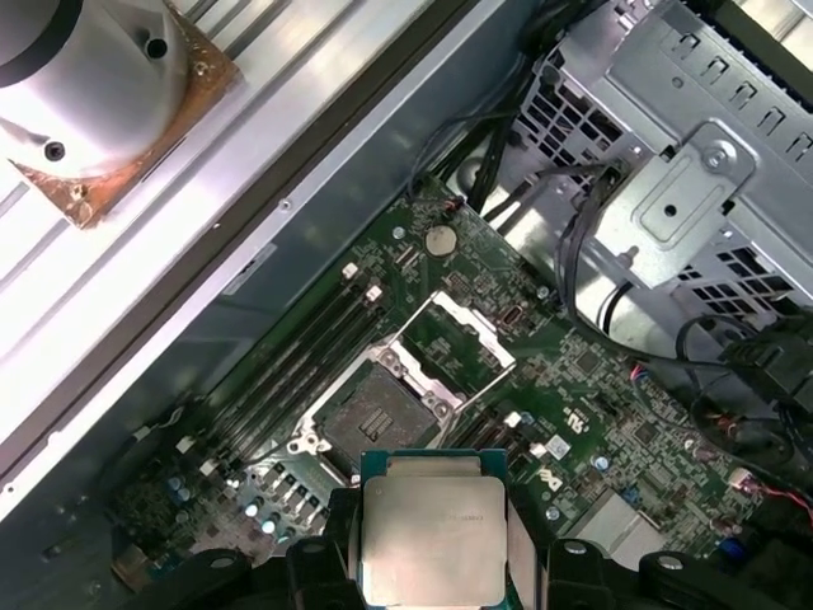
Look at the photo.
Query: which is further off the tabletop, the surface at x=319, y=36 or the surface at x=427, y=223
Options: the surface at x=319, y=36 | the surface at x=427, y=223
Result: the surface at x=427, y=223
